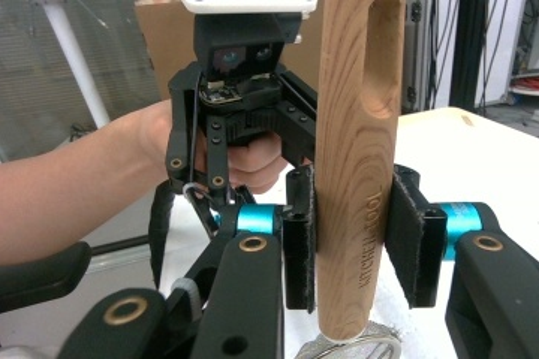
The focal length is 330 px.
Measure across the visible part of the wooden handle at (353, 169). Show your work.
Actual size ≈ 2.1 cm
Endpoints: (314, 167), (392, 171)
Apparent size = sqrt((392 - 314)^2 + (171 - 167)^2) = 78 px
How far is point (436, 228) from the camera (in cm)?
7.5
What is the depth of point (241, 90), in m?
0.195
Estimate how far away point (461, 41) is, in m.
1.279
